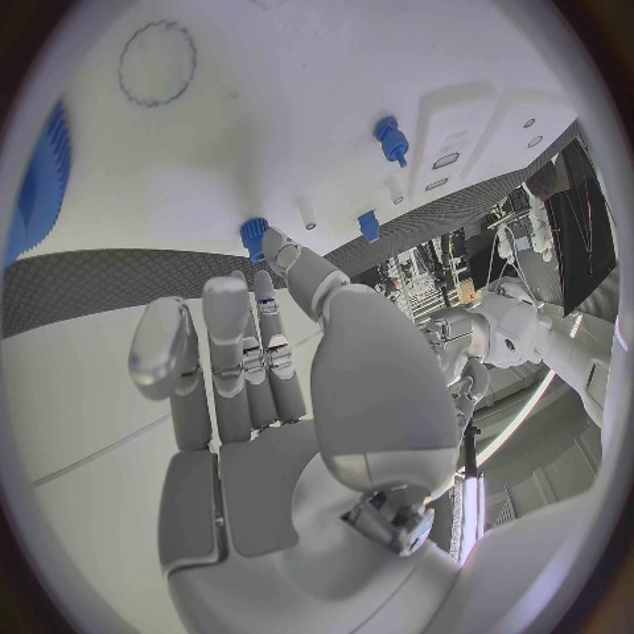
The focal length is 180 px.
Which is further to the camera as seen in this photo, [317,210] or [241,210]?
[317,210]

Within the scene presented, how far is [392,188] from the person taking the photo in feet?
0.42

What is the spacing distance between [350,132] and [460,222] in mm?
499

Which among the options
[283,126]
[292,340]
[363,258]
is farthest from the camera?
[292,340]

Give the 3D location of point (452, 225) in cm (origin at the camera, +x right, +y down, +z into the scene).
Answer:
(37.8, -19.5, 36.4)

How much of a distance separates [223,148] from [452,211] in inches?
15.86

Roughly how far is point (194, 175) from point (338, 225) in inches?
5.78

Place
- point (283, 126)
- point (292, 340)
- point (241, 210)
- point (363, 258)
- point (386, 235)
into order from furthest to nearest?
1. point (292, 340)
2. point (363, 258)
3. point (386, 235)
4. point (241, 210)
5. point (283, 126)

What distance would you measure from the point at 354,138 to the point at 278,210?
6.5cm

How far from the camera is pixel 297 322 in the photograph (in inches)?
45.91

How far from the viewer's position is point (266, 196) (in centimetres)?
9.9

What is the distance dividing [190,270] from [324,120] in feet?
0.48

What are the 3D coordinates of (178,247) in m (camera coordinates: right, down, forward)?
(-0.090, -0.038, 0.099)

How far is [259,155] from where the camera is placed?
0.228 feet

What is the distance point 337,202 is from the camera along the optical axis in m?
0.14

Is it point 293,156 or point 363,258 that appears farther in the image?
point 363,258

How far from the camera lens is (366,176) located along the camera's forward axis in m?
0.11

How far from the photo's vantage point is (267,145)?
6.6 cm

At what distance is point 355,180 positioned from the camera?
4.48 inches

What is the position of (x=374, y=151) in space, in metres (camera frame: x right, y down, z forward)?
(0.040, -0.083, 0.089)

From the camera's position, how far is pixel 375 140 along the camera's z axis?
8.1 centimetres

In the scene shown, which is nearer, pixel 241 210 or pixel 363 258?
pixel 241 210

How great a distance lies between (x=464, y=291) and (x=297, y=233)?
441.0 cm
